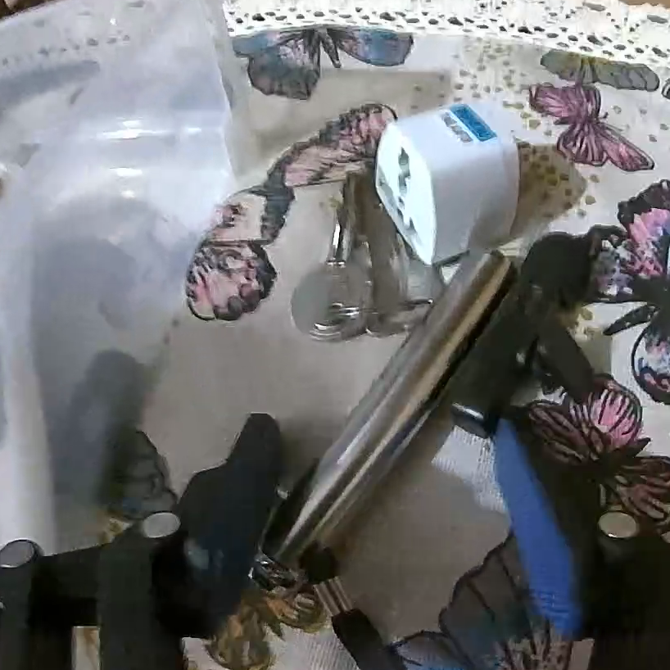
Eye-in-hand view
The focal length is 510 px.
Query: How far from the camera would you say the silver metal tube is, in centimeters? Reply in plain English.
Result: Close to 11.9 cm.
Query: Judging by the image, how wide do you think the silver metal tube is, in centimeters? Reply in plain English.
Result: Approximately 1.5 cm.
